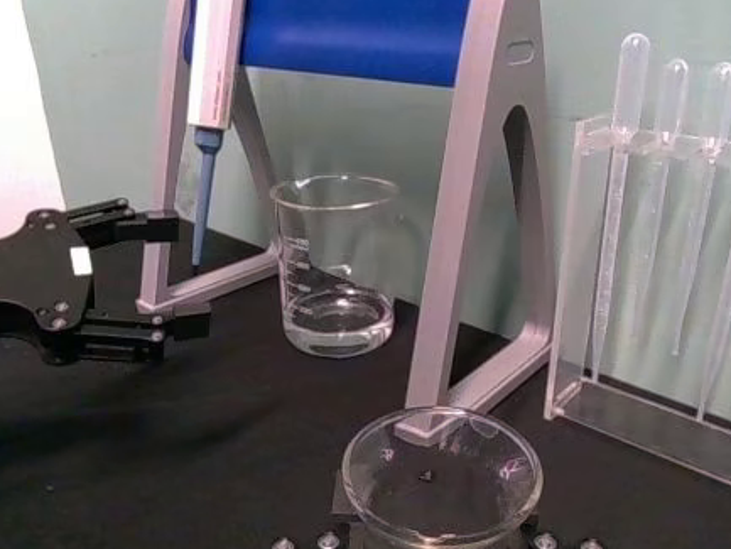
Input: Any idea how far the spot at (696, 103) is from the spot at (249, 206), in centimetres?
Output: 47.3 cm
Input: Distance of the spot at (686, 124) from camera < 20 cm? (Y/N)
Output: N
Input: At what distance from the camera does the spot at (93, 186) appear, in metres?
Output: 0.948 m
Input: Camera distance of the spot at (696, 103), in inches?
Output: 12.8 in
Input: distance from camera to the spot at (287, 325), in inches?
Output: 19.7 in
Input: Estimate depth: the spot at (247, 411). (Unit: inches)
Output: 17.0 in
